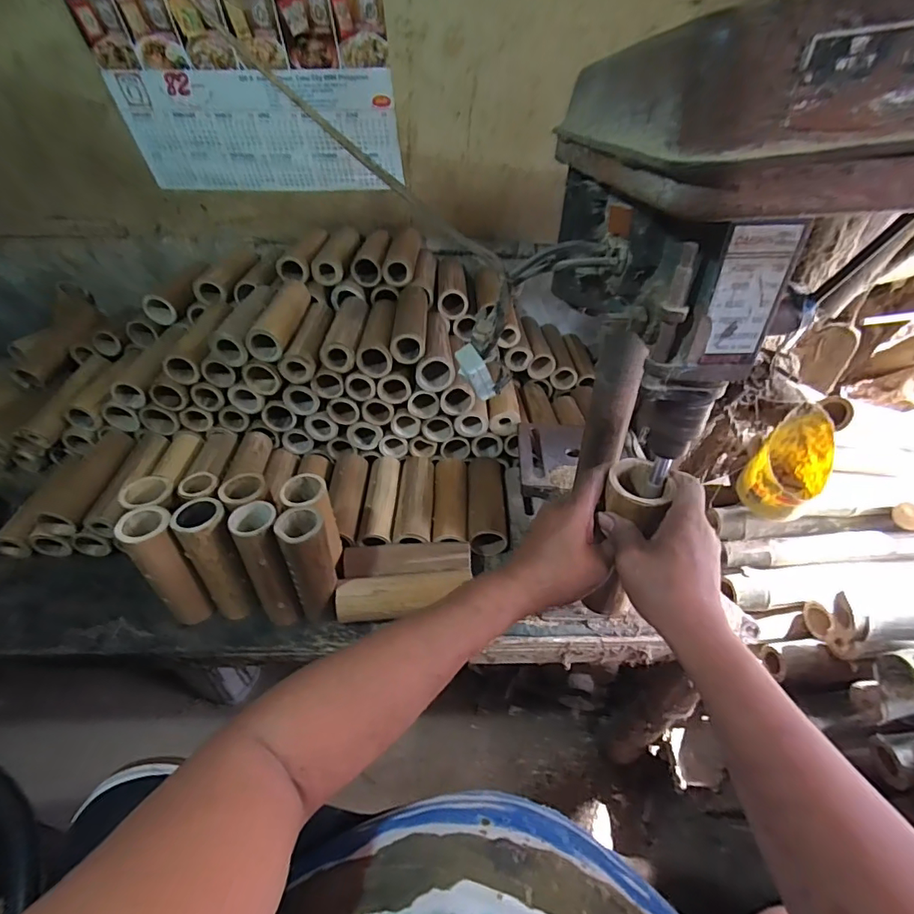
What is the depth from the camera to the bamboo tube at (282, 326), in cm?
75.0
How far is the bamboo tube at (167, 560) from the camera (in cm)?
58.9
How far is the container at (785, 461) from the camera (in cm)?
66.4
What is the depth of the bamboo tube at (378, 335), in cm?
77.6
